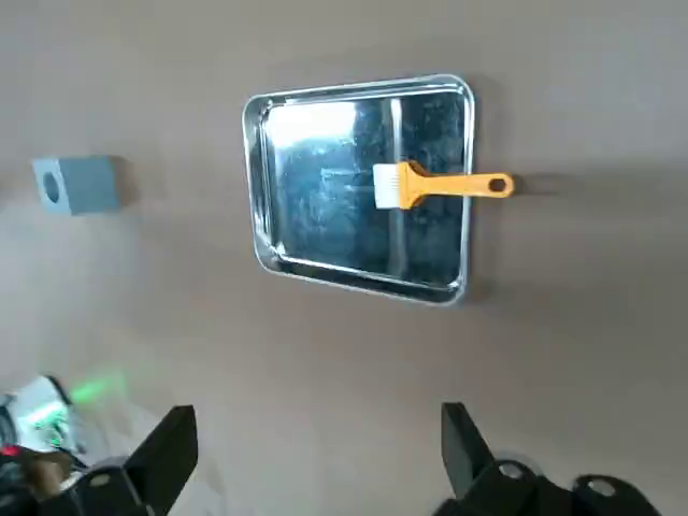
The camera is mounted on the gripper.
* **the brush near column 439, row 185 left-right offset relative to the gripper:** right by 9.1 cm
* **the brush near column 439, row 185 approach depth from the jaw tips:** 22.7 cm
